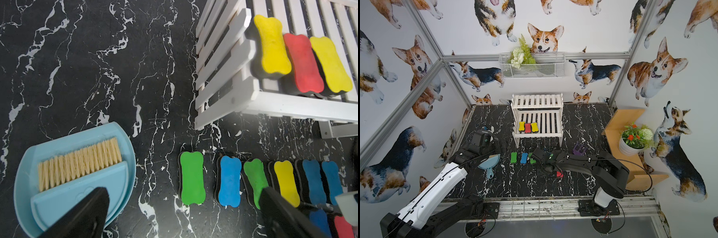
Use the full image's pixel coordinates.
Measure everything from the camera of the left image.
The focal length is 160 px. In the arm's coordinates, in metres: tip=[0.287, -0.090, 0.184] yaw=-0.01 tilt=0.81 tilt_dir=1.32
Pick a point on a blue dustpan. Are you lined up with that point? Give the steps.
Blue dustpan: pixel (24, 176)
Going straight down, the gripper lands at: (159, 173)
Gap right in the picture ≈ -0.178 m
Gap up in the picture ≈ 0.001 m
Picture right, in the arm's axes = (cos(yaw), sin(yaw)) = (cos(-0.01), sin(-0.01)) = (1.000, -0.010)
Picture up, in the arm's axes = (-sin(yaw), cos(yaw)) = (0.010, 1.000)
Move = gap right × picture right + gap up × picture up = -0.178 × (1.000, -0.010) + 0.001 × (0.010, 1.000) = (-0.178, 0.003) m
Goal = tip + move = (0.287, -0.090) + (-0.178, 0.003) = (0.109, -0.087) m
Length of the move = √((-0.178)² + 0.003²) = 0.178 m
Lined up (within 0.02 m)? 0.178 ≥ 0.02, so no
